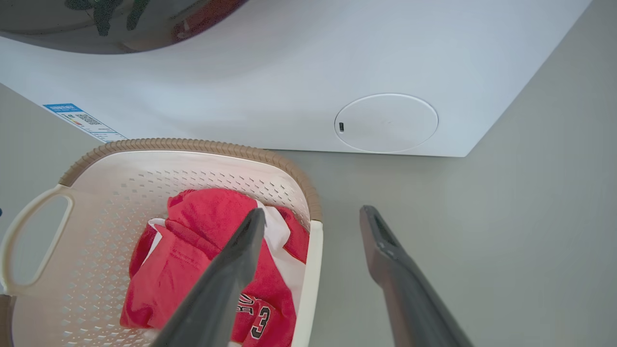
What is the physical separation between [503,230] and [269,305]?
0.29 metres

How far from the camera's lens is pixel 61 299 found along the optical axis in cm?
21.9

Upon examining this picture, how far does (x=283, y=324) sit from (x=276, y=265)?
62mm

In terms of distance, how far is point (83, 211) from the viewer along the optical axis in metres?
0.24

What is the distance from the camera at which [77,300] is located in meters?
0.23

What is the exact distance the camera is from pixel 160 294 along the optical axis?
23.7 cm

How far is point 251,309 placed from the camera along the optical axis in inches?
9.91

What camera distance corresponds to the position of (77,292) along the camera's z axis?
23.6 cm

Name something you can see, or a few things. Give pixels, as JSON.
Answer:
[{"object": "handle", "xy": [307, 284]}, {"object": "basket", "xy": [145, 183]}, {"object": "round cover", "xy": [385, 123]}]

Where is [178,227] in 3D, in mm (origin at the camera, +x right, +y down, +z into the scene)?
(-145, 39, 258)

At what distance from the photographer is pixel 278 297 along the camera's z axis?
9.88 inches

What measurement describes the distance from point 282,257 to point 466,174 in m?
0.24

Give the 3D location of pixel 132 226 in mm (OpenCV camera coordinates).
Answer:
(-225, 44, 293)

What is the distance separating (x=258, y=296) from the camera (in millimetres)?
252
